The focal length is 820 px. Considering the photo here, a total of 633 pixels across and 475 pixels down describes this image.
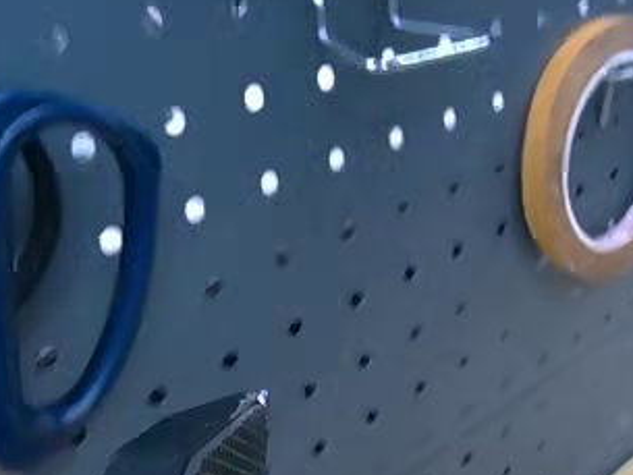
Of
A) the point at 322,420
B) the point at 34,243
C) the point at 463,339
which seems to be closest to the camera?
the point at 34,243

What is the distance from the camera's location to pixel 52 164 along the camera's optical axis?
7.20 inches

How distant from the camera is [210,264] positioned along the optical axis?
22.5cm

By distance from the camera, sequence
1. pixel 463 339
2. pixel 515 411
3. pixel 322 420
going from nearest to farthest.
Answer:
pixel 322 420 → pixel 463 339 → pixel 515 411

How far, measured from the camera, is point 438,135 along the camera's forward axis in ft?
0.880

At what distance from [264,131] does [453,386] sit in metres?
0.136

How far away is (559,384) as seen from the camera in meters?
0.359

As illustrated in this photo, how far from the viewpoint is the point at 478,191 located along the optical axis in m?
0.288

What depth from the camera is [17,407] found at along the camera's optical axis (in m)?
0.168

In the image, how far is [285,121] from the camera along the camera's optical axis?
0.229 m

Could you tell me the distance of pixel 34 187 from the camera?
0.599 ft

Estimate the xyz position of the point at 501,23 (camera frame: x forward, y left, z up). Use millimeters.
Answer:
(273, -61, 70)

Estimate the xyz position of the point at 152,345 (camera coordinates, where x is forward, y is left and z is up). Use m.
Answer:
(0.219, 0.042, -0.029)

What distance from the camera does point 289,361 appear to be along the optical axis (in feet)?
0.827

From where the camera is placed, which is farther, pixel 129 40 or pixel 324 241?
pixel 324 241

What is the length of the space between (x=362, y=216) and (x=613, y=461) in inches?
9.69

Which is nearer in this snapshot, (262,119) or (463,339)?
(262,119)

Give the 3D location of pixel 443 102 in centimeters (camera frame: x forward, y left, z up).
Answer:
(26.5, -4.1, 4.3)

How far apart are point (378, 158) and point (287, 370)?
2.76 inches

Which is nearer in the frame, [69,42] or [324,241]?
[69,42]

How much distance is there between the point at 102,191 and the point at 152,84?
0.028 meters

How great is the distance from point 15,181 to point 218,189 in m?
0.055
